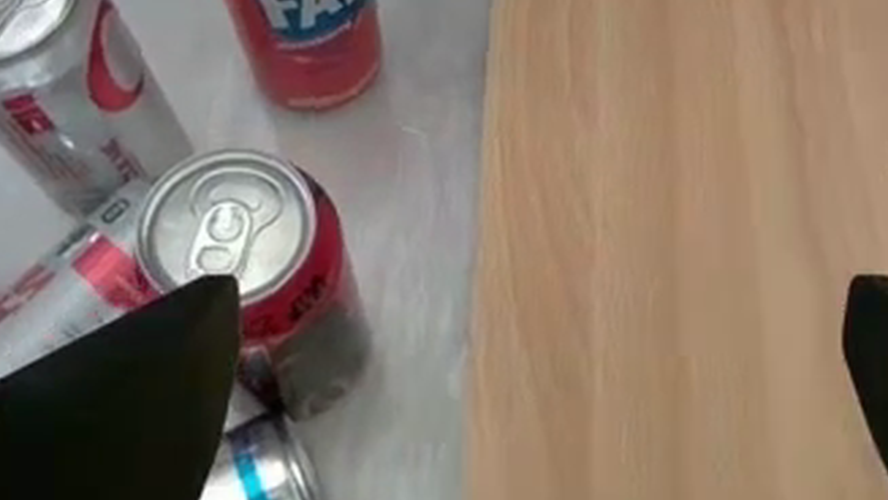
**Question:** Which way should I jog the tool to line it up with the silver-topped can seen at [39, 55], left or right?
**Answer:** Left

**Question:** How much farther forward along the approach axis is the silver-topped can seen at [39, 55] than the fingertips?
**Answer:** 7.8in

